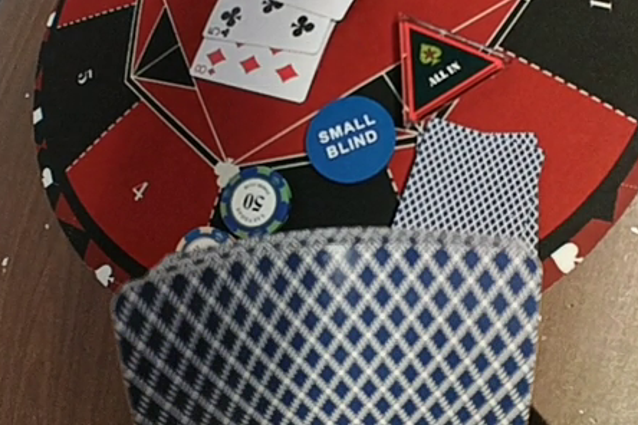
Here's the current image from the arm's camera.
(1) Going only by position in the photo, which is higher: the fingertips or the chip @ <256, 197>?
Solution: The chip @ <256, 197>.
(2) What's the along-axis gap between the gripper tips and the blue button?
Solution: 6.8 inches.
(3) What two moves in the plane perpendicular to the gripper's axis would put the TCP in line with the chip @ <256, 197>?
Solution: Left 2.0 inches, down 1.7 inches.
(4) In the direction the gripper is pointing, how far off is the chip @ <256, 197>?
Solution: 6.2 inches.
